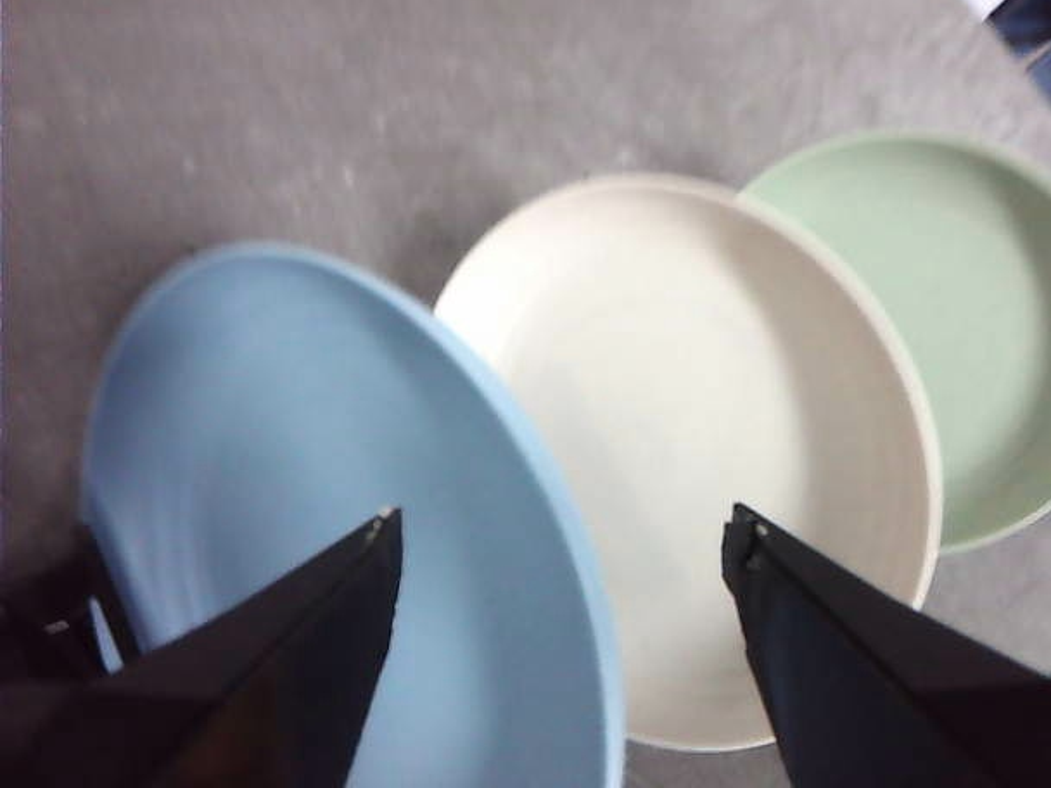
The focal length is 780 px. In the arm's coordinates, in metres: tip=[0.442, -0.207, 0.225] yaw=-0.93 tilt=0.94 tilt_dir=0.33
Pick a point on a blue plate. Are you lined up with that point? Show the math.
Blue plate: pixel (296, 460)
Spot straight below the gripper: (432, 636)
Offset right in the picture ≈ -0.040 m
Offset up in the picture ≈ 0.050 m
Picture right, in the arm's axes = (cos(yaw), sin(yaw)) = (cos(-0.93), sin(-0.93)) = (0.598, -0.802)
Picture up, in the arm's axes = (-sin(yaw), cos(yaw)) = (0.802, 0.598)
Move = offset right × picture right + offset up × picture up = -0.040 × (0.598, -0.802) + 0.050 × (0.802, 0.598) = (0.016, 0.062) m
New position = tip + move = (0.442, -0.207) + (0.016, 0.062) = (0.458, -0.145) m
Distance to move = √(0.016² + 0.062²) = 0.064 m
Lined up (within 0.02 m)? 0.064 ≥ 0.02, so no
